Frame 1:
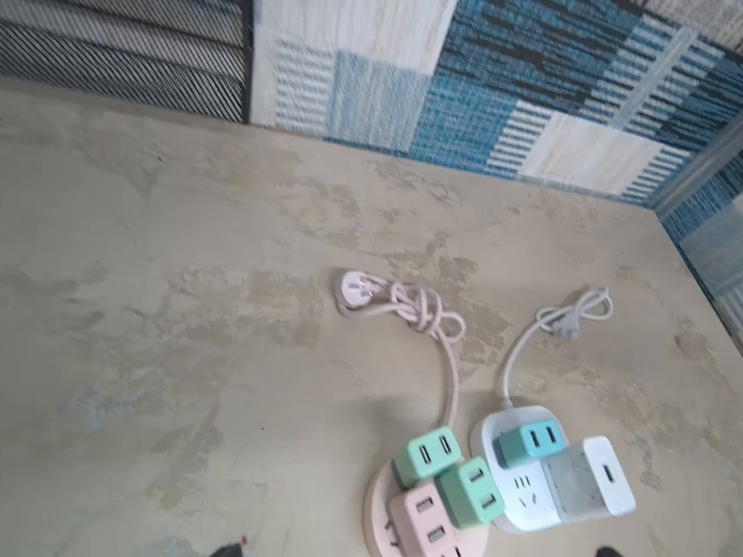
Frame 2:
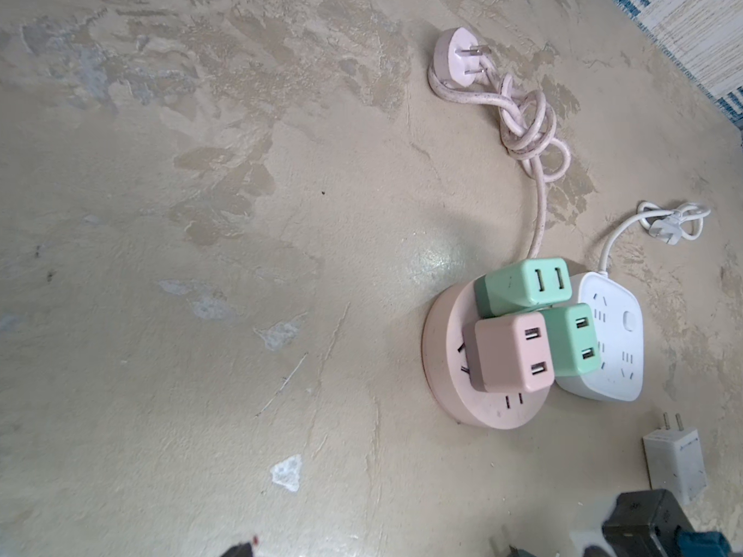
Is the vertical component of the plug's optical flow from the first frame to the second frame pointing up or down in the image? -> up
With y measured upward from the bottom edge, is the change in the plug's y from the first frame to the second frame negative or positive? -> positive
